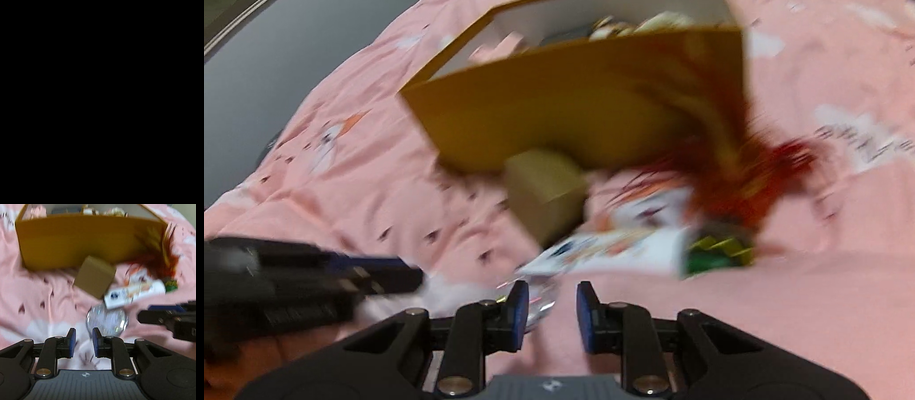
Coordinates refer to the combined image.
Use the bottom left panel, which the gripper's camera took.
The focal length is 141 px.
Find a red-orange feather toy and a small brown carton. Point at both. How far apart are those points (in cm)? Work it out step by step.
Red-orange feather toy: pixel (160, 256), depth: about 25.0 cm
Small brown carton: pixel (94, 276), depth: about 24.3 cm
Difference in the image plane: about 14.5 cm
Depth difference = 25.0 - 24.3 = 0.7 cm
Straight-line distance = sqrt(difference in the image plane^2 + depth difference^2) = sqrt(14.5^2 + 0.7^2) = 14.5 cm
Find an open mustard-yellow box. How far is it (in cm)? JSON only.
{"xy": [77, 241], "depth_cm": 23.6}
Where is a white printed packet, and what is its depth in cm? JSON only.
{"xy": [133, 292], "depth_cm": 24.3}
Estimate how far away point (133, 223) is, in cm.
22.1
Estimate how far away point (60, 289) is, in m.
0.26
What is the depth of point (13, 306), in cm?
18.6
